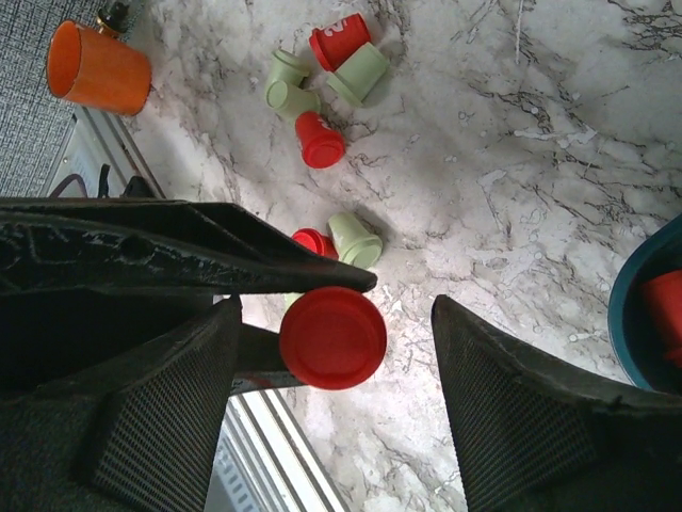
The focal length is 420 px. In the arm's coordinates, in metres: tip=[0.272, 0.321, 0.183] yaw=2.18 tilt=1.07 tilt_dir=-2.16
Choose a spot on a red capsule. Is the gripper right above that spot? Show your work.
Red capsule: at (333, 336)
Where the gripper would land: (327, 309)
Gap right in the image: about 0.007 m
Gap up in the image: about -0.009 m
Image right, in the arm's axes = (cos(yaw), sin(yaw)) = (cos(2.18), sin(2.18)) = (-0.572, 0.820)
Image up, in the arm's axes = (-sin(yaw), cos(yaw)) = (-0.820, -0.572)
Move = gap right * image right + gap up * image up = 0.007 * (-0.572, 0.820) + (-0.009) * (-0.820, -0.572) = (0.003, 0.011) m
Target = tip + move = (0.272, 0.321) + (0.003, 0.011) = (0.275, 0.332) m
Distance to move = sqrt(0.003^2 + 0.011^2) = 0.011 m
Lined up (within 0.02 m)? 0.011 < 0.02, so yes
